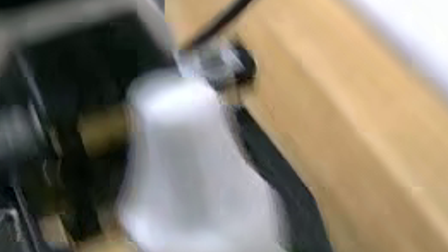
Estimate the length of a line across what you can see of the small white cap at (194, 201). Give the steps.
Real size ~ 2.6 cm
Endpoints: (120, 219), (267, 184)
Apparent size = sqrt((267 - 120)**2 + (219 - 184)**2) = 151 px
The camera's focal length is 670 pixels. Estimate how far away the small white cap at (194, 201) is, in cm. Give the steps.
Distance from the camera = focal length * real size / apparent size = 670 * 2.6 / 151 = 11.5 cm
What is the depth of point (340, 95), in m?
0.413
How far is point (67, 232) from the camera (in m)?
0.168
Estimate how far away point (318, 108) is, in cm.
40.7
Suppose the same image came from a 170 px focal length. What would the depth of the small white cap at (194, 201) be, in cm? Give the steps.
Distance from the camera = focal length * real size / apparent size = 170 * 2.6 / 151 = 2.9 cm
